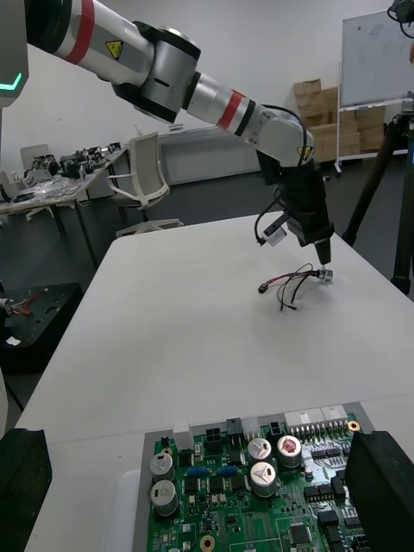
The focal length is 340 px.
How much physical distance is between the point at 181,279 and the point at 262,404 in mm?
454

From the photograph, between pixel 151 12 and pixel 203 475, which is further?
pixel 151 12

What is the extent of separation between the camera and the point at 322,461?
25.4 centimetres

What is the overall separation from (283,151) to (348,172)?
4.36m

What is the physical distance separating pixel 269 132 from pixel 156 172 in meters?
2.76

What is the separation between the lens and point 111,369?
60.3cm

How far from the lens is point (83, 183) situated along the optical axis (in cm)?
270.6

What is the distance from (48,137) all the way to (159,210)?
6.106 ft

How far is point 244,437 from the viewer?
10.98 inches

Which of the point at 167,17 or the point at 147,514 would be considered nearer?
the point at 147,514

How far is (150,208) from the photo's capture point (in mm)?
4394

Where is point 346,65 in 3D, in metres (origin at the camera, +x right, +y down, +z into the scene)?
(1.707, -2.514, 3.974)

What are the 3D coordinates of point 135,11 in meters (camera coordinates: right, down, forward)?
(-0.787, -3.150, 3.975)

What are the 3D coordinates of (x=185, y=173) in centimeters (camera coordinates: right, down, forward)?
(-24.1, -152.1, 499.6)

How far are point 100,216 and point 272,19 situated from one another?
3.20 meters

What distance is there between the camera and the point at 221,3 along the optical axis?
3980 mm

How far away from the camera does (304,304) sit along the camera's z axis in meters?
0.69

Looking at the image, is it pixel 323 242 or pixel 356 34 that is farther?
pixel 356 34

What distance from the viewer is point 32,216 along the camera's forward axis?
4.89 m

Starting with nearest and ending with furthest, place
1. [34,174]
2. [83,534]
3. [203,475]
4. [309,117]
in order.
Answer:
[203,475], [83,534], [34,174], [309,117]

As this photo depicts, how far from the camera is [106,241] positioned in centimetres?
347.4

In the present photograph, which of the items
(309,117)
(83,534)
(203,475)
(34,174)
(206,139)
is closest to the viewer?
(203,475)

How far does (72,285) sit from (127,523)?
6.997 feet
